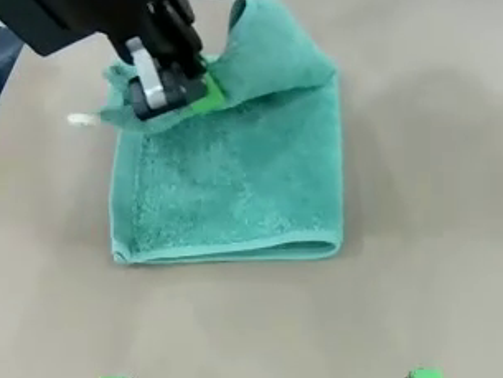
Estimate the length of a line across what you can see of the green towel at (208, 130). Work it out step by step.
Physical size ~ 17.4 cm
Edge pixels: (120, 134), (341, 126)
Size in pixels = sqrt((341 - 120)**2 + (134 - 126)**2) = 221 px
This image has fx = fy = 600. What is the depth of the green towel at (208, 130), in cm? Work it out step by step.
Depth = focal length * physical size / size in pixels = 600 * 17.4 / 221 = 47.2 cm
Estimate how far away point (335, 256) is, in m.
0.412
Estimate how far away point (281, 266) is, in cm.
41.1
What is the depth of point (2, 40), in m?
1.278
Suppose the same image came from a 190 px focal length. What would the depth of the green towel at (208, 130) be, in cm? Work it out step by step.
Depth = focal length * physical size / size in pixels = 190 * 17.4 / 221 = 15.0 cm
